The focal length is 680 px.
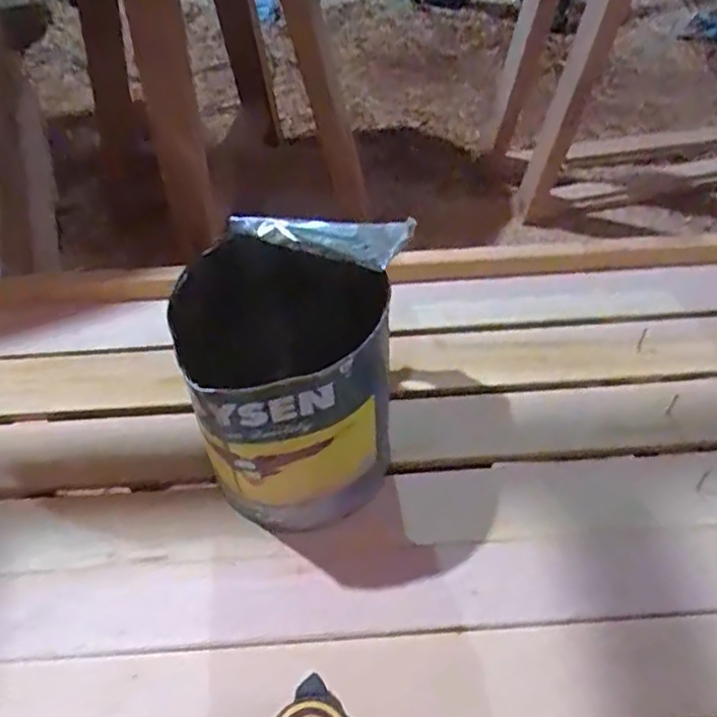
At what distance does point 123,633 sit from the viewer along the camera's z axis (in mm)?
531

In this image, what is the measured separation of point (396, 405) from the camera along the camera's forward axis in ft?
2.136

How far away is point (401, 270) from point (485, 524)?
11.74 inches

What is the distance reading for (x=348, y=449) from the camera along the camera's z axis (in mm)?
520

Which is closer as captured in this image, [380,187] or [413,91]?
[380,187]

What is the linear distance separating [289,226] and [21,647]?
38.7cm

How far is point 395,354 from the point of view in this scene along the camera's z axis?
689 mm

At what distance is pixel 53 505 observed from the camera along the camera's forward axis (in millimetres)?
607

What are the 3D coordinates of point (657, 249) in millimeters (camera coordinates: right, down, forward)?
(332, -121, 757)

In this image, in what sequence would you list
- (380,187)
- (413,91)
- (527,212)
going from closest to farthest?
(527,212) < (380,187) < (413,91)

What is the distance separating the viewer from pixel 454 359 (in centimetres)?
69.6

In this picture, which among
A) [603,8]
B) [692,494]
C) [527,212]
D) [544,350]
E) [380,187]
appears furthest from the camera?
[380,187]

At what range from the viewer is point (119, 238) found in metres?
1.230

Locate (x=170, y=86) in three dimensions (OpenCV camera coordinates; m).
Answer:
(-0.303, -0.437, 1.095)

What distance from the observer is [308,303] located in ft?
1.806

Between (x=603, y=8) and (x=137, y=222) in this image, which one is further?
(x=137, y=222)

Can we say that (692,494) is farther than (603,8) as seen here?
No

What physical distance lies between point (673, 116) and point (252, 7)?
1.022m

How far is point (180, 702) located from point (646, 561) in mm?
379

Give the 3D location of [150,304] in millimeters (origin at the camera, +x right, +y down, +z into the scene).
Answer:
(-226, -59, 742)

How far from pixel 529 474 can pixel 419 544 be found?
0.116 metres

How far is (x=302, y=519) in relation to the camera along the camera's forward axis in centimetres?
58.2

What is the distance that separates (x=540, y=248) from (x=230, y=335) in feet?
1.264
